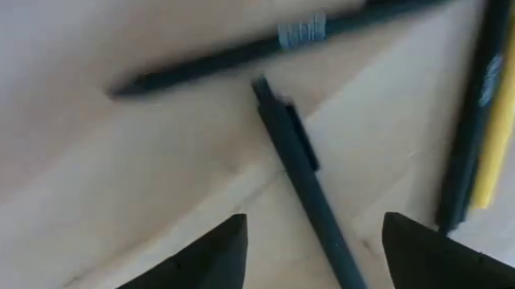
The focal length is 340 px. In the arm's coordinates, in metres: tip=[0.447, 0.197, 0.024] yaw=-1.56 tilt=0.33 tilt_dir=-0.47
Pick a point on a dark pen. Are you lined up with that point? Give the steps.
Dark pen: pixel (319, 222)
Spot straight below the gripper: (305, 212)
Error right in the image: about 0.006 m
Error up in the image: about -0.005 m
Image right, in the arm's axes = (cos(yaw), sin(yaw)) = (cos(-1.56), sin(-1.56)) = (0.011, -1.000)
Image up, in the arm's axes = (-sin(yaw), cos(yaw)) = (1.000, 0.011)
Move = error right * image right + error up * image up = 0.006 * (0.011, -1.000) + (-0.005) * (1.000, 0.011) = (-0.005, -0.006) m
New position = tip + move = (0.447, 0.197) + (-0.005, -0.006) = (0.442, 0.191) m
Length of the move = sqrt((-0.005)^2 + (-0.006)^2) = 0.008 m
Lined up (within 0.02 m)? 0.008 < 0.02, so yes
